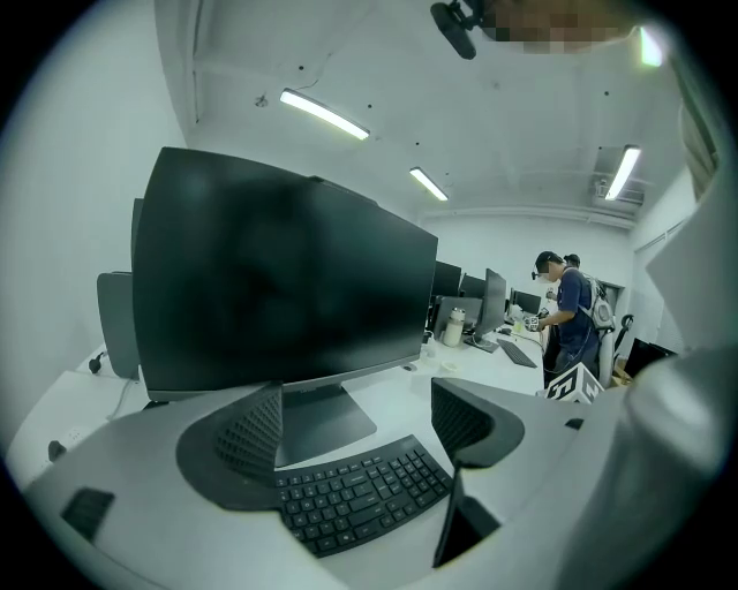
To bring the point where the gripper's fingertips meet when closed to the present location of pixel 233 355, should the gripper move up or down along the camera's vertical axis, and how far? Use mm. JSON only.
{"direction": "down", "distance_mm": 24}

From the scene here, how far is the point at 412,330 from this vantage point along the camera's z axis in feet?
1.306

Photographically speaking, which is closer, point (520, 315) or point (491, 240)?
point (520, 315)

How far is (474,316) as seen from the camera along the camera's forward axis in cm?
120.7

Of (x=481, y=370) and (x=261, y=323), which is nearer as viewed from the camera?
(x=261, y=323)

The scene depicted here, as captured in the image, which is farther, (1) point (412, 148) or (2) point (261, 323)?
(1) point (412, 148)

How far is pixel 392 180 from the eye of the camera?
11.599ft

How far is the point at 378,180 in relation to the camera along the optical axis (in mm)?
3551

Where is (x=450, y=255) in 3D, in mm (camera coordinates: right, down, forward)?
(2025, -983, 3926)

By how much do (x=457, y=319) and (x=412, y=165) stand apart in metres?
3.476

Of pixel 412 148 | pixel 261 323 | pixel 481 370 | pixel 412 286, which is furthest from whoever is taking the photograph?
pixel 412 148

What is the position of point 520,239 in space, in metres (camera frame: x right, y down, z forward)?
(3.178, -1.173, 2.812)

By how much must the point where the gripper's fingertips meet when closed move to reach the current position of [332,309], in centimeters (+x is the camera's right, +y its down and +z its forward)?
(-6.1, -3.2, 15.6)

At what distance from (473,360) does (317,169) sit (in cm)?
360.4

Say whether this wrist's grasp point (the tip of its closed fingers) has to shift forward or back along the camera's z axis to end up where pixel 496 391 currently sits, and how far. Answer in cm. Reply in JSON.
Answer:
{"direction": "back", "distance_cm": 5.3}

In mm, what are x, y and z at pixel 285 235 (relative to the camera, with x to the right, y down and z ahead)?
(-105, -78, 207)

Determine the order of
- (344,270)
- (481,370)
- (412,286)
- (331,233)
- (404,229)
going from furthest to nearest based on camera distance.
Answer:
(481,370) > (412,286) > (404,229) > (344,270) > (331,233)

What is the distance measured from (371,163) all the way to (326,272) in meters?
3.816

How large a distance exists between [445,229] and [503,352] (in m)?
3.903

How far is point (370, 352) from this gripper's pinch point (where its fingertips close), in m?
0.225

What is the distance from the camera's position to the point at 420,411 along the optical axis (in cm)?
37.8

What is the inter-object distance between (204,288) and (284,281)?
9.8 cm

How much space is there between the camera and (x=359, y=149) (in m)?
2.645

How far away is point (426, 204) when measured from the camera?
435.3 centimetres

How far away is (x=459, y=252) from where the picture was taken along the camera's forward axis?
3770 millimetres

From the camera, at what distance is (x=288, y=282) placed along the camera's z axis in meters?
0.220

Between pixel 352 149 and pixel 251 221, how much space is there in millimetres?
3595
